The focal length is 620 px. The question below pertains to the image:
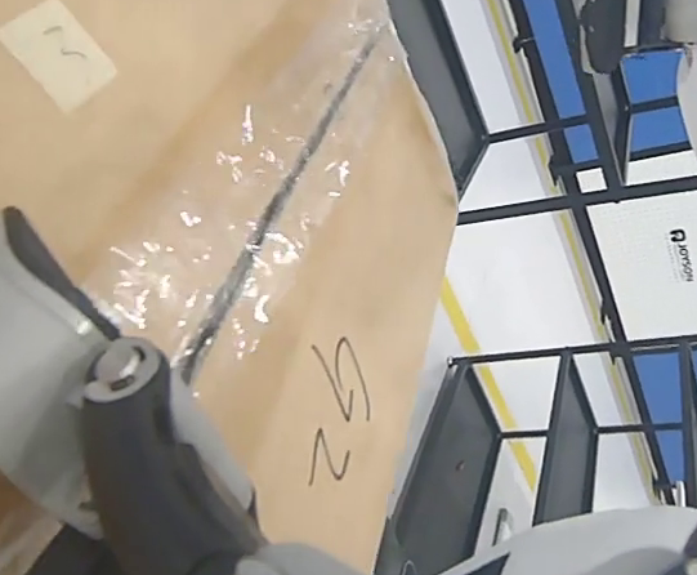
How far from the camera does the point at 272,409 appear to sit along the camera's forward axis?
0.186m

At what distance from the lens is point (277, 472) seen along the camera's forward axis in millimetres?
186

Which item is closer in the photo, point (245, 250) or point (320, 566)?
point (320, 566)

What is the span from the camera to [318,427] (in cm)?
20.4

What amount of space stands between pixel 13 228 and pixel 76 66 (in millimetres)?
50

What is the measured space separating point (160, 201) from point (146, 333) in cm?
3.1

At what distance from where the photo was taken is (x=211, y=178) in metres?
0.170

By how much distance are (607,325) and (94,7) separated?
3.922 m

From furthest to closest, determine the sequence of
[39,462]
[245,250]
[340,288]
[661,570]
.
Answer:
[340,288] > [245,250] > [39,462] > [661,570]

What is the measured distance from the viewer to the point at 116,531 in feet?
0.254

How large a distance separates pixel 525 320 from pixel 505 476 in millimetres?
706

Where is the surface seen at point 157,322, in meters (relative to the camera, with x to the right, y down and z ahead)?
(-0.042, 0.007, 0.152)

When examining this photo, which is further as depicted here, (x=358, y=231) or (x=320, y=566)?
(x=358, y=231)

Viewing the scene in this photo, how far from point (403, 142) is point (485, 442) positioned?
1.857 metres

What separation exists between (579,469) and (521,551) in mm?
1265

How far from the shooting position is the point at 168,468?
0.082 metres

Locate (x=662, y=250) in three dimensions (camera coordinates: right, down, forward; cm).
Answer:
(176.4, -18.3, 326.0)

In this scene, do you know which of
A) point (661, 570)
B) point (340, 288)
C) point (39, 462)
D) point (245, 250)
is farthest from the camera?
point (340, 288)

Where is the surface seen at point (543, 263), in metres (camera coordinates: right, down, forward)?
(0.941, -0.105, 2.940)

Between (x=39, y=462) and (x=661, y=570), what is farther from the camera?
(x=39, y=462)

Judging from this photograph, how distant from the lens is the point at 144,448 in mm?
83

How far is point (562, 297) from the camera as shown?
310.2 cm

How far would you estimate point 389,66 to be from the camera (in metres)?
0.264
